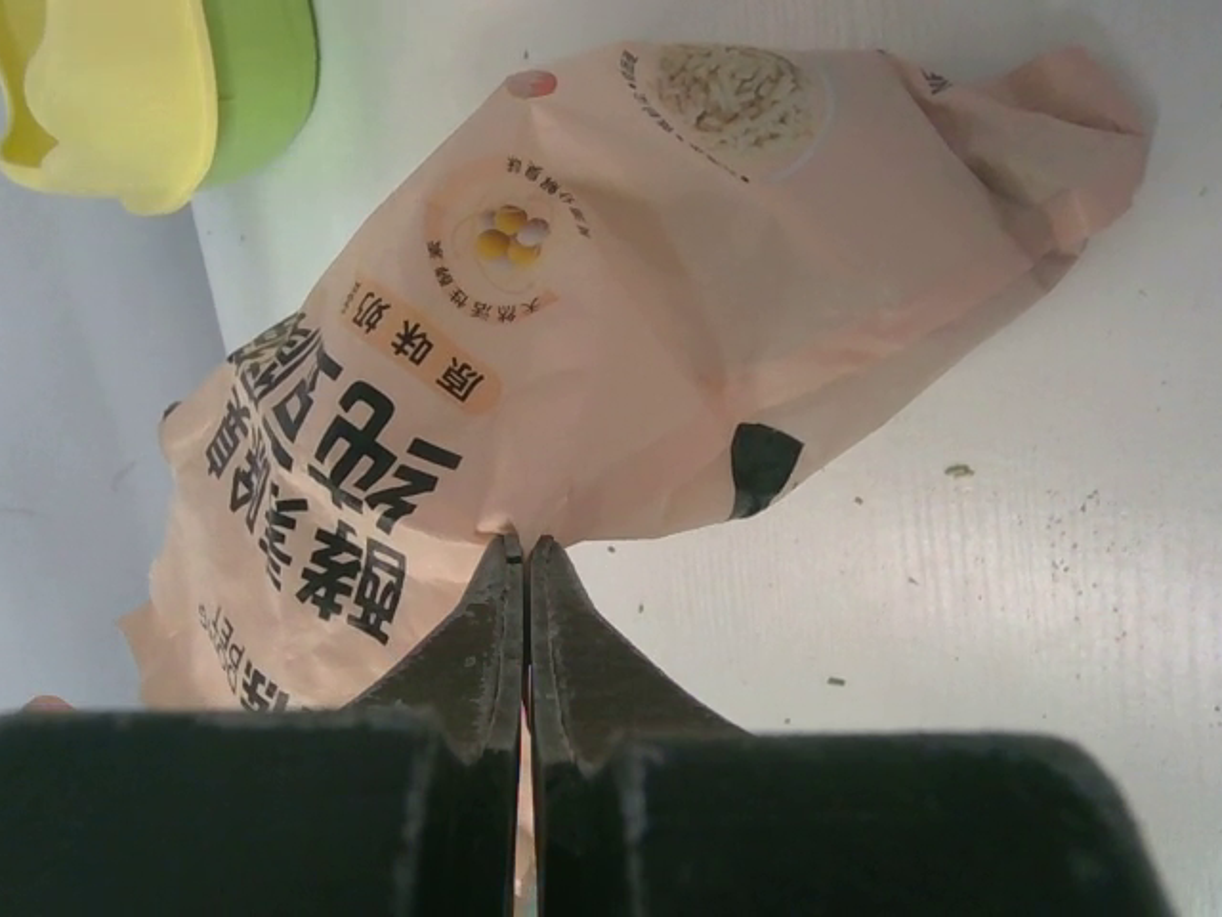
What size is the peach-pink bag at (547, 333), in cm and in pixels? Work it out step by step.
Real span ≈ 25.5 cm
Opposite edges: (171, 508), (1108, 74)
Span in pixels = √((1108 − 171)² + (508 − 74)²) = 1033 px
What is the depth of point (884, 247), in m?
0.17
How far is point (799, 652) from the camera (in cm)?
31.0
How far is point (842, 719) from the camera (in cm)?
29.9
